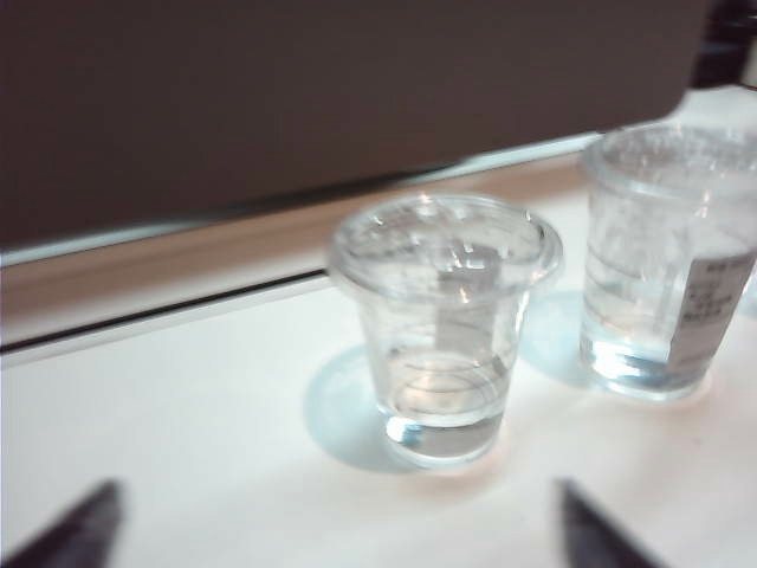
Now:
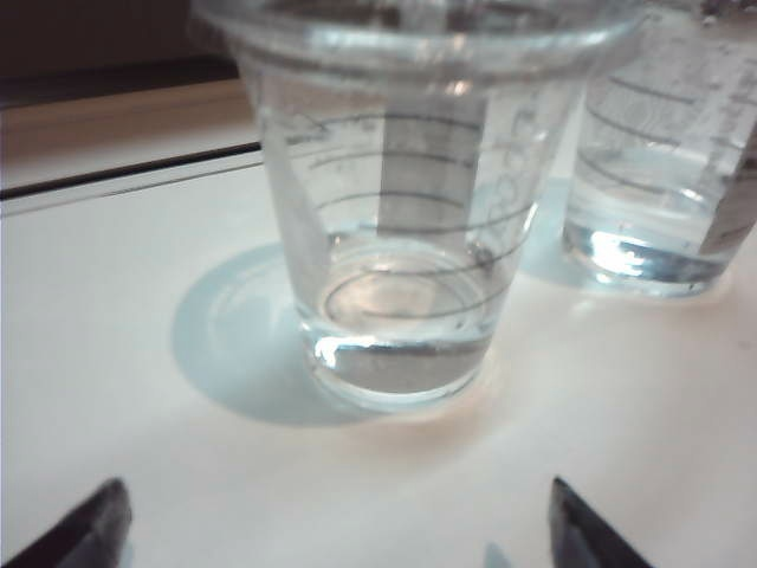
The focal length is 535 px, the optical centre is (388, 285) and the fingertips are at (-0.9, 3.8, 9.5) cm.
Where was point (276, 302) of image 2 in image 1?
[367, 387]
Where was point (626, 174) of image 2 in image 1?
[607, 313]
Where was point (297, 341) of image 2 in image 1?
[377, 416]
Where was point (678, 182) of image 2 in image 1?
[640, 324]
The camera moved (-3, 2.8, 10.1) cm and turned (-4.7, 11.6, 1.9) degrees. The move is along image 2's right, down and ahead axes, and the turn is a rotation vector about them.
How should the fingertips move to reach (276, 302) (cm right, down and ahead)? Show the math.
Same point in image 1: (367, 387)
Lens distortion: small
Without the rotation = (367, 387) rotated by (4.7, -11.6, -1.9) degrees = (260, 347)
Shift in y = 347 - 302 = 45 px
Pixels from centre = 347 - 285 = 62 px
Depth = (focal length * move down - pixels from centre * move ahead) / shift = (535 * 2.8 - 62 * 10.1) / 45 = (1498 - 626.2) / 45 = 871.8 / 45 = 19.4 cm
Right of the camera = (x - centre x) * depth / focal length = (276 - 388) * 19.4 / 535 = -4.1 cm
Down from the camera = (y - centre y) * depth / focal length = (302 - 285) * 19.4 / 535 = 0.6 cm
From the fingertips = (right, down, depth) - fingertips = (-4.1, 0.6, 19.4) - (-0.9, 3.8, 9.5) = (-3.2, -3.2, 9.9) cm
Would closing now pinch that exact spot? no
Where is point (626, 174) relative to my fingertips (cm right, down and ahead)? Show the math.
Same point in image 1: (607, 313)
Lens distortion: small
Without the rotation = (607, 313) rotated by (4.7, -11.6, -1.9) degrees = (489, 263)
Shift in x = 489 - 626 = -137 px
Pixels from centre = 489 - 388 = 101 px
Depth = (focal length * move right - pixels from centre * move ahead) / shift = (535 * (-3) - 101 * 10.1) / (-137) = (-1605 - 1020.1) / (-137) = -2625.1 / (-137) = 19.2 cm
Right of the camera = (x - centre x) * depth / focal length = (626 - 388) * 19.2 / 535 = 8.5 cm
Down from the camera = (y - centre y) * depth / focal length = (174 - 285) * 19.2 / 535 = -4.0 cm
From the fingertips = (right, down, depth) - fingertips = (8.5, -4.0, 19.2) - (-0.9, 3.8, 9.5) = (9.4, -7.8, 9.7) cm
Would closing now pinch that exact spot? no
